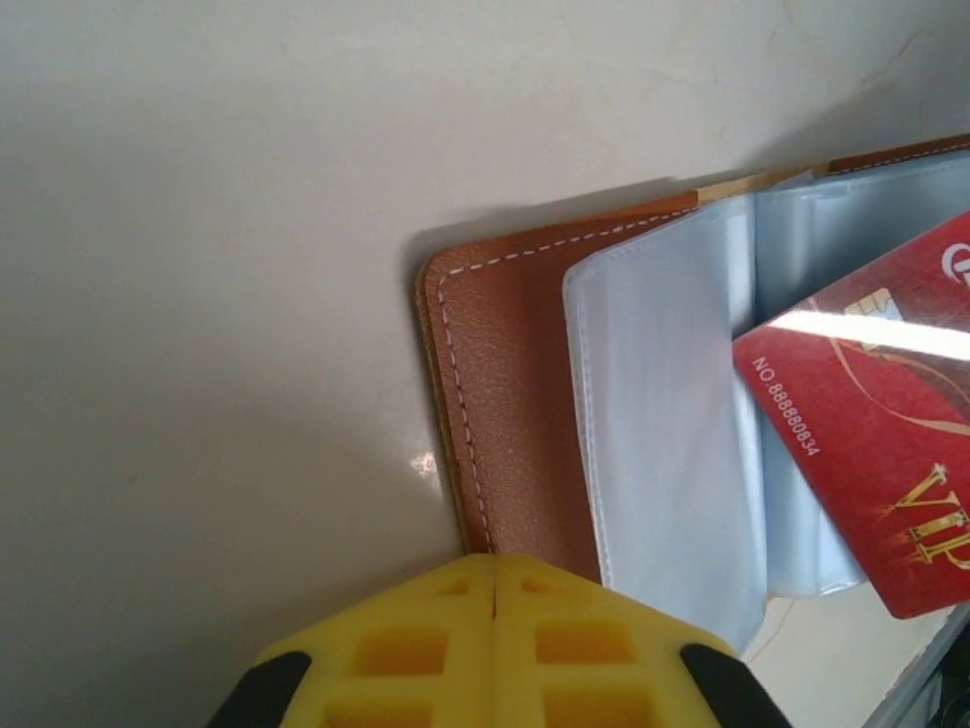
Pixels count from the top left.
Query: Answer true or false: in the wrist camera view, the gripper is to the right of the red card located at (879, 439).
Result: false
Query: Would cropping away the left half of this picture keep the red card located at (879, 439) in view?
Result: yes
